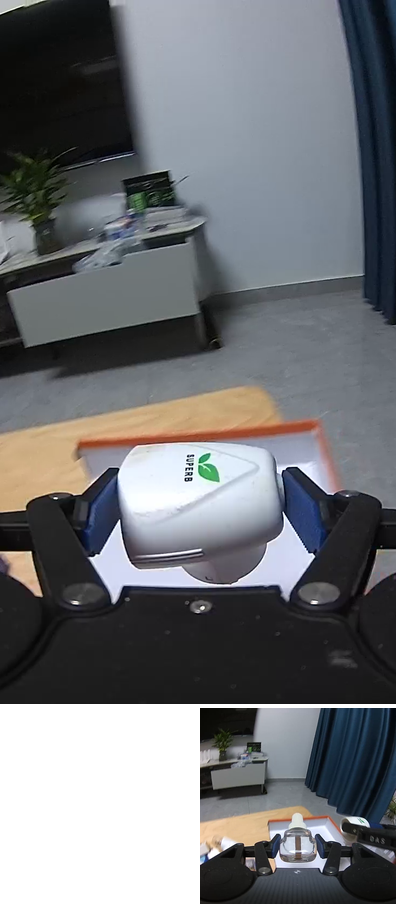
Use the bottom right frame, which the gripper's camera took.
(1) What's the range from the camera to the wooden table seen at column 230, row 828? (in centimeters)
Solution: 32.4
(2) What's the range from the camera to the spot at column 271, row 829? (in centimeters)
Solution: 33.5
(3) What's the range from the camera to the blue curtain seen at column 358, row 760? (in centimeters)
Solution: 90.8
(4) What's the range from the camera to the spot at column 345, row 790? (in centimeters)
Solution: 113.8
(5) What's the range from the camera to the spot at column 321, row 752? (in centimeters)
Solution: 135.5
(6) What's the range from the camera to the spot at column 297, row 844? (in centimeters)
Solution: 11.8
